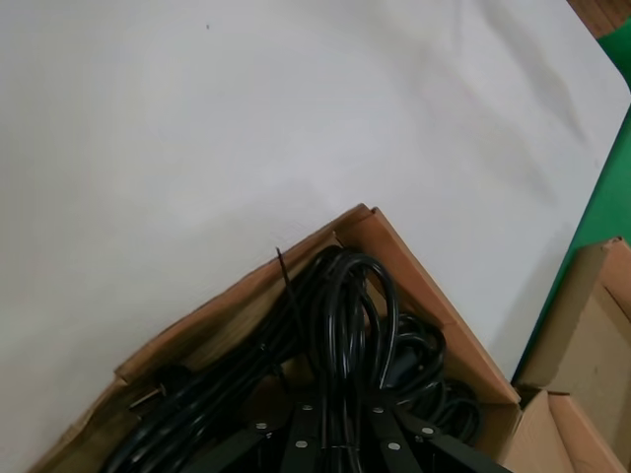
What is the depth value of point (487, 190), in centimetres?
Close to 42.8 centimetres.

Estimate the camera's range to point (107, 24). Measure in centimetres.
About 26.9 centimetres from the camera.

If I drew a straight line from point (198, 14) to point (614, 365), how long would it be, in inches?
22.4 inches or so.

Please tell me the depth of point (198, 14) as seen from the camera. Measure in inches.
About 12.2 inches.

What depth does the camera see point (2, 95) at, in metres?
It's roughly 0.224 metres from the lens.

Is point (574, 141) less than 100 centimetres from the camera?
yes

